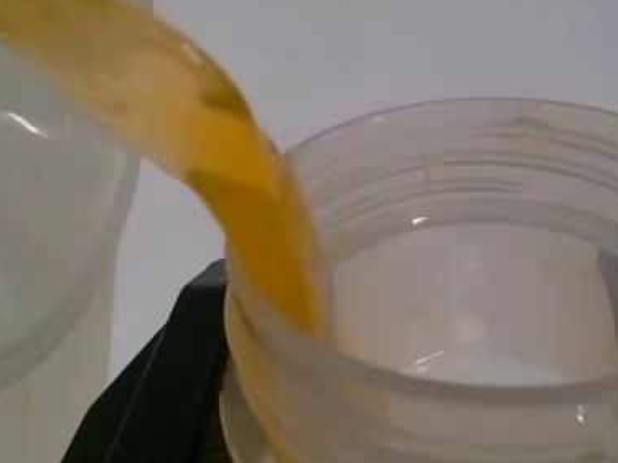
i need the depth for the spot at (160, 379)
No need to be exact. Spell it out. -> Three inches
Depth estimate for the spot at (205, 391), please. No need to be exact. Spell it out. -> Three inches
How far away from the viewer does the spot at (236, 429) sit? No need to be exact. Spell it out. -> Three inches
